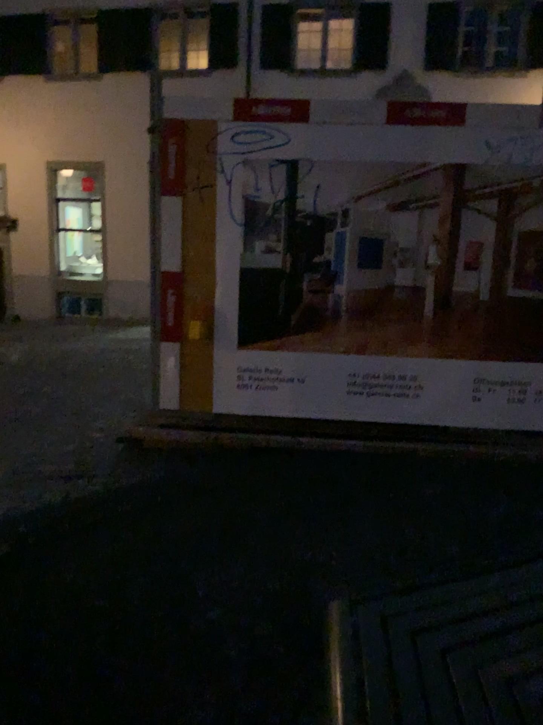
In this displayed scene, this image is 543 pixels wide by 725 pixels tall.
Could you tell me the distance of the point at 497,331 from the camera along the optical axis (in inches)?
159

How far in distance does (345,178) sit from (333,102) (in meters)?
0.50

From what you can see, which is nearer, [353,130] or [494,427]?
[353,130]

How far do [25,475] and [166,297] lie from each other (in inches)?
59.1

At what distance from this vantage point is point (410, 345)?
13.5 feet

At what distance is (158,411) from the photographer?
434 centimetres

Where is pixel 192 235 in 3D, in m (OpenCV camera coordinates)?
(-0.54, -0.82, 4.11)

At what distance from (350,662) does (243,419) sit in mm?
2928

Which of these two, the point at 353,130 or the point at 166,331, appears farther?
the point at 166,331

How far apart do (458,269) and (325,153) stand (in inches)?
46.4

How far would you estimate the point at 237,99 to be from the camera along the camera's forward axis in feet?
13.1

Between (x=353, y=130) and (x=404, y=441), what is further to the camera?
(x=404, y=441)

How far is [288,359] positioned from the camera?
418 centimetres

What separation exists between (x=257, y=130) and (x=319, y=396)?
6.07 feet

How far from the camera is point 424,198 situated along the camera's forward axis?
13.0 feet

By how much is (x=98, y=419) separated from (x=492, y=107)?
12.3ft

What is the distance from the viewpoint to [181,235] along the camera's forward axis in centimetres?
409

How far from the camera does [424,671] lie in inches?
54.3

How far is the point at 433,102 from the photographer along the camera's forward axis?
3.90 m

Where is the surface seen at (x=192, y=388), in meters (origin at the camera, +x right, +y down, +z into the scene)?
(-0.56, 0.24, 4.26)

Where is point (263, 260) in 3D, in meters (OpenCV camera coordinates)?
(-0.05, -0.64, 4.09)
